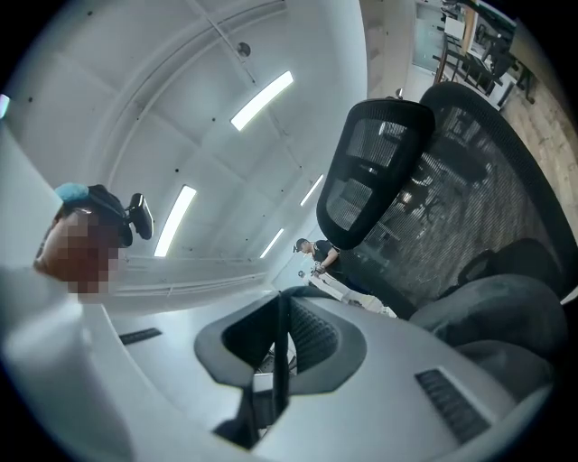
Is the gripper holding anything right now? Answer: Nothing that I can see
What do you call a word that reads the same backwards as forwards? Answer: A word like that is called a palindrome.
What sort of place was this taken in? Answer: An indoor office or workshop space
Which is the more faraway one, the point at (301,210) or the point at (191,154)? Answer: The point at (301,210)
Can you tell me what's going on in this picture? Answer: A tilted fisheye view shows a black mesh chair close by, a person with a blurred face and something strapped to their head on the left, and another person farther back under long ceiling lights.
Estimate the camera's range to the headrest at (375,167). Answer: 25 cm
